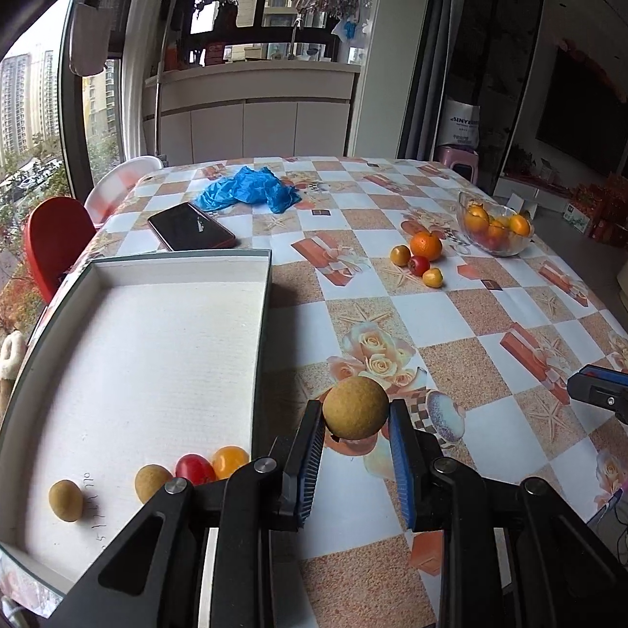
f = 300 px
### Scanning this image left to right, as in English, would you reach the white tray @ <142, 368> before or after the centre?
Before

### Which direction would be a mistaken instruction for sliding from the brown round fruit @ <150, 478> over to the round tan fruit @ <355, 408> in this image, right or left?
Left

### Split the photo with one vertical cut so the round tan fruit @ <355, 408> and the brown round fruit @ <150, 478> land in different parts: is the brown round fruit @ <150, 478> in the left or right part?
Left

